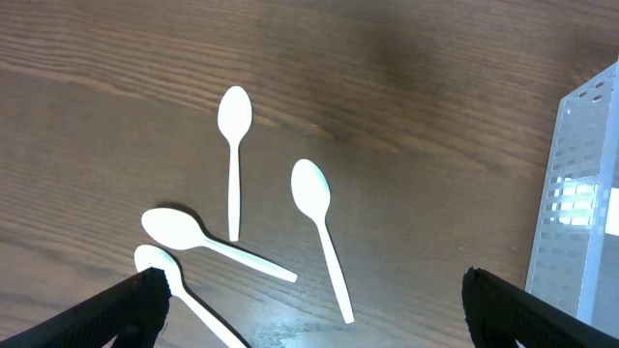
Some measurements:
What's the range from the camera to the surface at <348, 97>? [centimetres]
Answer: approximately 34.0 centimetres
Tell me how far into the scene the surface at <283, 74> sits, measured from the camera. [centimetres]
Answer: approximately 34.9 centimetres
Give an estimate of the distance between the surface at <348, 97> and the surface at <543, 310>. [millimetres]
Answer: approximately 296 millimetres
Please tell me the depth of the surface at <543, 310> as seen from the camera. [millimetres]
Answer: approximately 66 millimetres
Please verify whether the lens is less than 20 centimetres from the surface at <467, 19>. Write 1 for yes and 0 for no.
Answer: 0
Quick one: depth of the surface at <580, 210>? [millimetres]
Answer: approximately 248 millimetres
